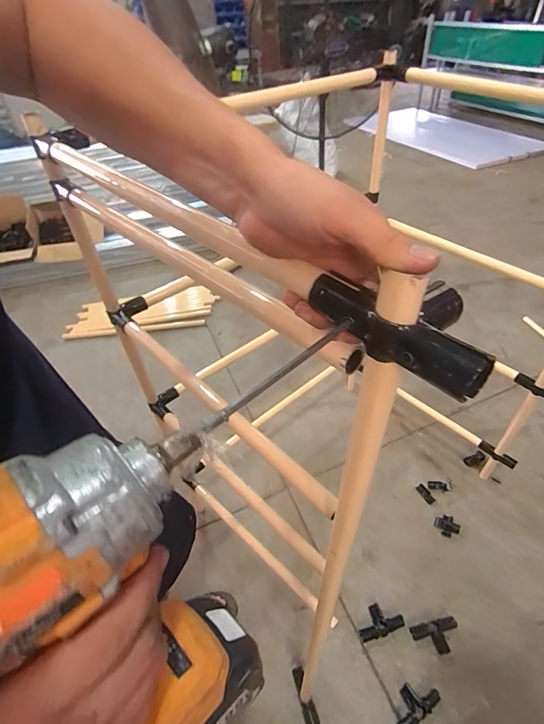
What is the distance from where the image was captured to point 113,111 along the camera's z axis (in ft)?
1.033

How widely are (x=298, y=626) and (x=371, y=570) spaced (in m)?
0.289

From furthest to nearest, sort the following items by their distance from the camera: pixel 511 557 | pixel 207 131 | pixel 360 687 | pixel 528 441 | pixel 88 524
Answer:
pixel 528 441 > pixel 511 557 > pixel 360 687 > pixel 207 131 > pixel 88 524

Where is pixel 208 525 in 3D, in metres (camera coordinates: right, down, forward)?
(-0.223, 0.582, 1.367)

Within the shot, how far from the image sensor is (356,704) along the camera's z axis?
3.258 feet

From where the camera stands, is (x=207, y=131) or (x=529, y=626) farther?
(x=529, y=626)

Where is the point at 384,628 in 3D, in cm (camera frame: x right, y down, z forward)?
(33.3, 79.0, 109.2)

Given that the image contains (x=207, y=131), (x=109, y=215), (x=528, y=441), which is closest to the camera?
(x=207, y=131)

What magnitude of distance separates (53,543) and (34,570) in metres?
0.011

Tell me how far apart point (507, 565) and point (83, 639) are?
1484 millimetres

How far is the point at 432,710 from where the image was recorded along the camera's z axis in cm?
97.1

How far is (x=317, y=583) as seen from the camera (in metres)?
1.178

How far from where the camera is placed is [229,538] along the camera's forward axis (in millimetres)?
1339

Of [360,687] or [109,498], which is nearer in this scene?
[109,498]

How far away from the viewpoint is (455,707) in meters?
0.985

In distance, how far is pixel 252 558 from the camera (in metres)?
1.292

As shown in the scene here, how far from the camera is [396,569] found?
121.7 centimetres

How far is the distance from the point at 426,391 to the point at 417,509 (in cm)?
52.2

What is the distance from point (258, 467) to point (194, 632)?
1.325 m

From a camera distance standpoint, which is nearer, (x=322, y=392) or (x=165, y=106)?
(x=165, y=106)

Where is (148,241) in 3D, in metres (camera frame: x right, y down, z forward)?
(-0.154, -0.150, 0.517)

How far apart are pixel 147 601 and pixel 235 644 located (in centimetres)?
12.6

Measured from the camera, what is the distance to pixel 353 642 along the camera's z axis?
3.593 ft
